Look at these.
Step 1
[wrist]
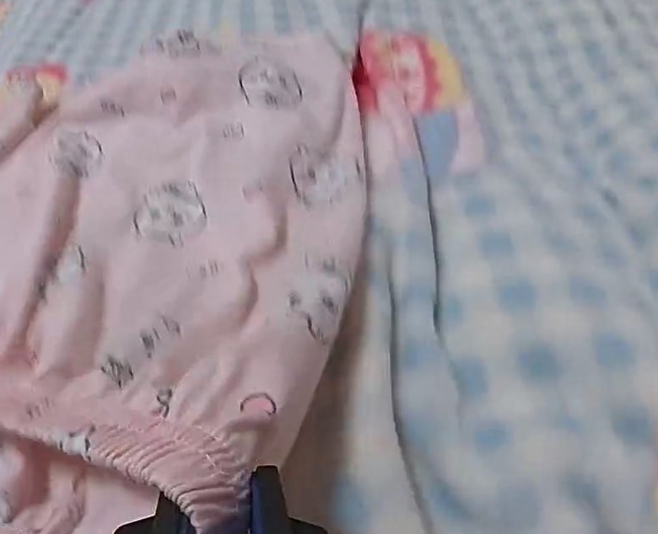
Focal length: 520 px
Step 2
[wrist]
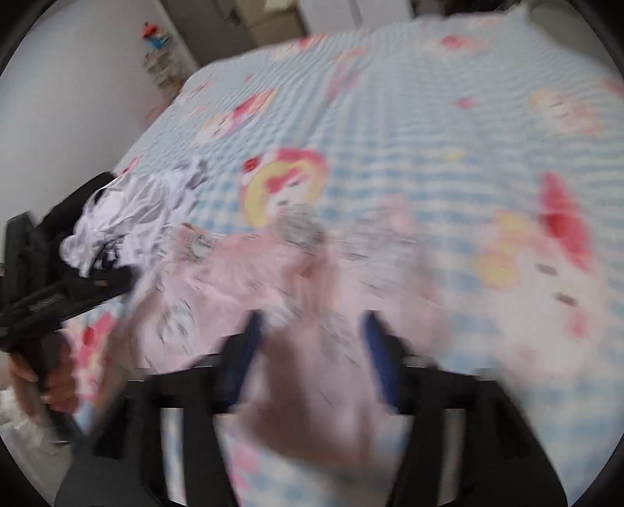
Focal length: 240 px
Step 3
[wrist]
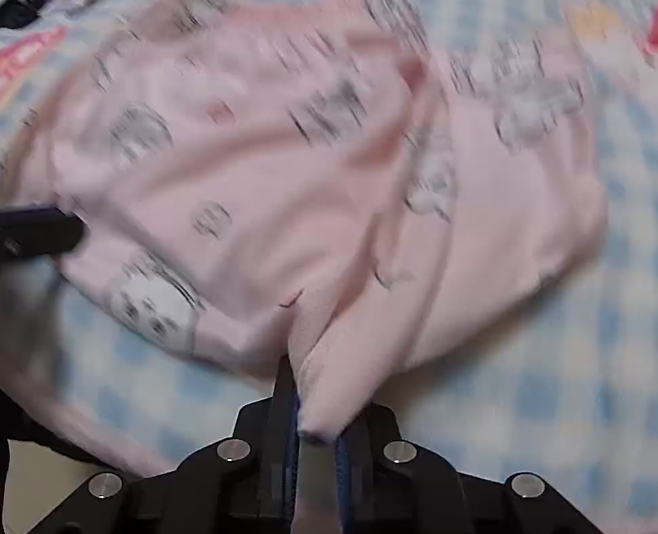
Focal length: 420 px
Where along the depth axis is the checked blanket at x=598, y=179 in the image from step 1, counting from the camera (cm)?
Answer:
It's roughly 25.7 centimeters from the lens.
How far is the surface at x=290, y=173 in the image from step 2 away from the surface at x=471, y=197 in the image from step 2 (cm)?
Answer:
19.8 centimeters
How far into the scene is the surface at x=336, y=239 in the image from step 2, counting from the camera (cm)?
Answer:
Estimated at 19.8 centimeters.
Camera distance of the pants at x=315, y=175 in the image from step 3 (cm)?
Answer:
Roughly 13.1 centimeters from the viewpoint.
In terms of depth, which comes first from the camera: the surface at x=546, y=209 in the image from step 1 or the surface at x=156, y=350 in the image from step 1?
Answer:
Pretty sure it's the surface at x=156, y=350 in the image from step 1.
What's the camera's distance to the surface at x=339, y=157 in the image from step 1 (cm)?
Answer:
Roughly 26.1 centimeters.
